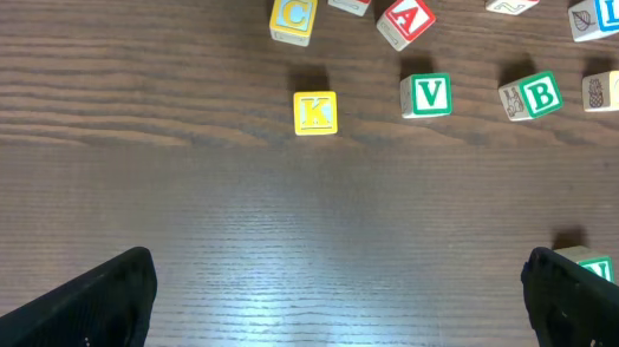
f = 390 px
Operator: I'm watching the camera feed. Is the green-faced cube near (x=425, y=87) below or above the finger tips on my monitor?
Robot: above
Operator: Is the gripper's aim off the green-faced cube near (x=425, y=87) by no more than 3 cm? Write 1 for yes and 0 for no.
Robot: 0
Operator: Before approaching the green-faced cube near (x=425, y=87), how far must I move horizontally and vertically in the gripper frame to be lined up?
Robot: 6.7 cm right, then 2.1 cm down
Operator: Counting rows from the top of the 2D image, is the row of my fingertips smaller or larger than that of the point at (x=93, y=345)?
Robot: smaller
